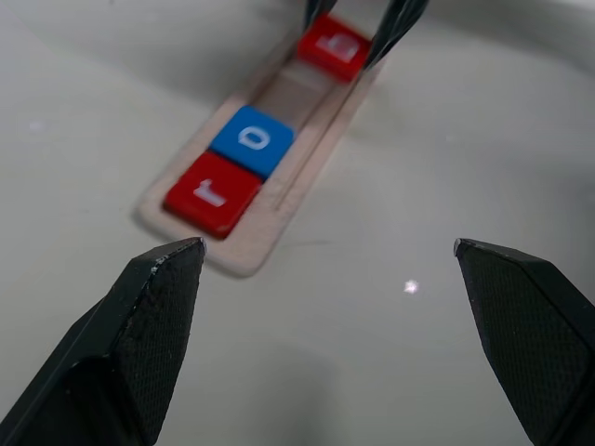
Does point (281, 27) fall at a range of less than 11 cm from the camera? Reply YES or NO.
NO.
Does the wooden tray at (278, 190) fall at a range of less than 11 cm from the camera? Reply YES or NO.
NO.
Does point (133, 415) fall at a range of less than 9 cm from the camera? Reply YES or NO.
YES.
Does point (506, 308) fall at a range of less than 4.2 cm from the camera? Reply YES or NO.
NO.
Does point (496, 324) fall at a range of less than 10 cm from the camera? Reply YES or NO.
YES.
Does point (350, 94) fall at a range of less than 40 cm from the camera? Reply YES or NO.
YES.
